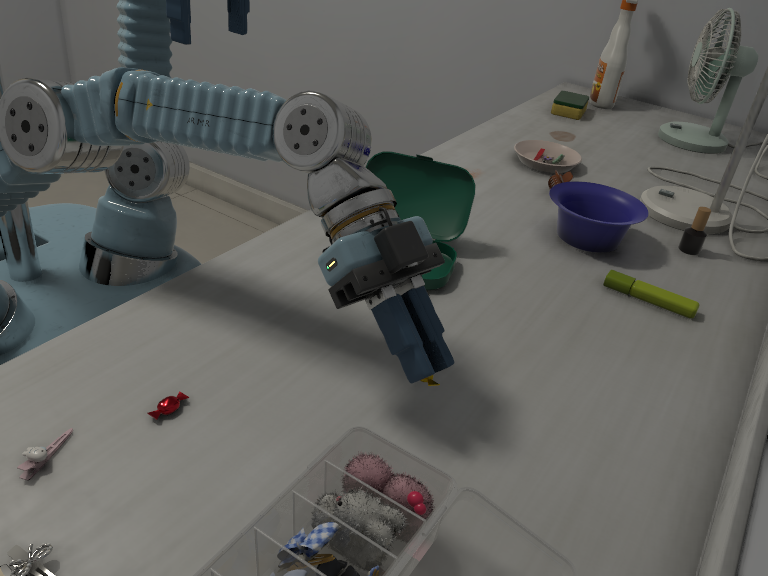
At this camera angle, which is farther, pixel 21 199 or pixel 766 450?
pixel 21 199

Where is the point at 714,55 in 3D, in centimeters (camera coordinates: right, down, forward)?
(63.8, -44.9, 128.8)

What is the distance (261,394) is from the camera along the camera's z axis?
61.5 cm

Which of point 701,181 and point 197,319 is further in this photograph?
point 701,181

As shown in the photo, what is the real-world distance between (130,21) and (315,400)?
761mm

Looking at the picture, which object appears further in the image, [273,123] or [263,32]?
[263,32]

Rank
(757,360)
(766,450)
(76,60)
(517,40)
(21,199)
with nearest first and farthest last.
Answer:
(766,450), (757,360), (21,199), (517,40), (76,60)

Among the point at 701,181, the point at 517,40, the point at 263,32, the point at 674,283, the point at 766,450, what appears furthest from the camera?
the point at 263,32

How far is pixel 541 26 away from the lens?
1.68 m

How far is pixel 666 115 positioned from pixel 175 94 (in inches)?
49.66

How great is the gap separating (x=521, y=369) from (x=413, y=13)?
144.7cm

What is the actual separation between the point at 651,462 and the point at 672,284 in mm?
349

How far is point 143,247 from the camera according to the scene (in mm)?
1149

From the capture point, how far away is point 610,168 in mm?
1209

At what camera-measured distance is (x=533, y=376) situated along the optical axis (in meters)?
0.68

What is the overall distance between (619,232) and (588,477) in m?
0.43

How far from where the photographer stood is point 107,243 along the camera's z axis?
1140mm

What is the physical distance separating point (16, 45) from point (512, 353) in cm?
265.8

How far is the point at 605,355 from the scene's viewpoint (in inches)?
28.49

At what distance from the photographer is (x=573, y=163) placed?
1.18m

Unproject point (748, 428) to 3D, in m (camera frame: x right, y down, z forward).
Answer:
(0.318, 0.122, 0.582)

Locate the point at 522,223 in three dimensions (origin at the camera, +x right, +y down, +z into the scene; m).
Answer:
(0.203, -0.094, 0.978)

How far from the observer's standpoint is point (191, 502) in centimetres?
50.7
